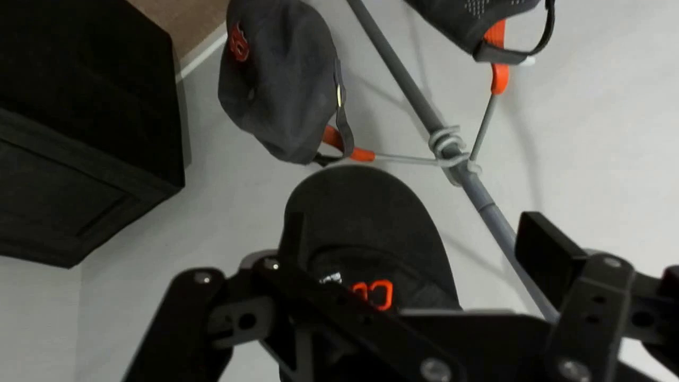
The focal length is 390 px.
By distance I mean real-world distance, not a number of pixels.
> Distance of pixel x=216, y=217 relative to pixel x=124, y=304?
Just about 41.4 cm.
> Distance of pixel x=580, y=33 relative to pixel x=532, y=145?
Just about 24.5 cm.
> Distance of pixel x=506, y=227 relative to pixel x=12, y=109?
Just about 91.9 cm.
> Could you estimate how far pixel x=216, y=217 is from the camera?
Maybe 109.8 cm.
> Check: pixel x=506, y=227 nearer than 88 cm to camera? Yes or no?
yes
